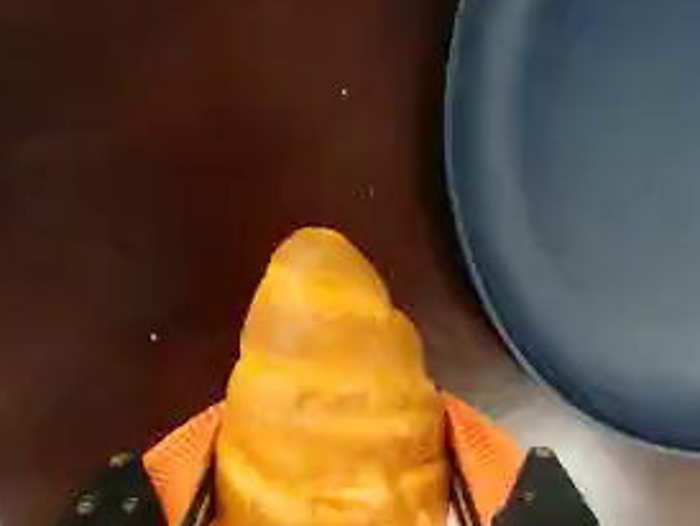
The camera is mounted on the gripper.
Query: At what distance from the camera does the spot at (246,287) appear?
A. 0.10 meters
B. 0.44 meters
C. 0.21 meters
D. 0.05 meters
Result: C. 0.21 meters
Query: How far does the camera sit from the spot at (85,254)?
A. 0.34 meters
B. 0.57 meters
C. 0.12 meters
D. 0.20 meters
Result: D. 0.20 meters
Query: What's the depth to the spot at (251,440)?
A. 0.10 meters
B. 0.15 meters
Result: B. 0.15 meters
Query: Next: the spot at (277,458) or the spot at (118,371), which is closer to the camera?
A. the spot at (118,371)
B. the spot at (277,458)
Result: B. the spot at (277,458)
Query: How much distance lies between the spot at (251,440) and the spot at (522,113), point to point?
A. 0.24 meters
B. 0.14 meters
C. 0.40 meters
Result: B. 0.14 meters
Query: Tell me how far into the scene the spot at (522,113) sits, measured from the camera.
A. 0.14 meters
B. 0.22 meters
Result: B. 0.22 meters
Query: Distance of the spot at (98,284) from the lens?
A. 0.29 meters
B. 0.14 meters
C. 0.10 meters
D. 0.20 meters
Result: D. 0.20 meters
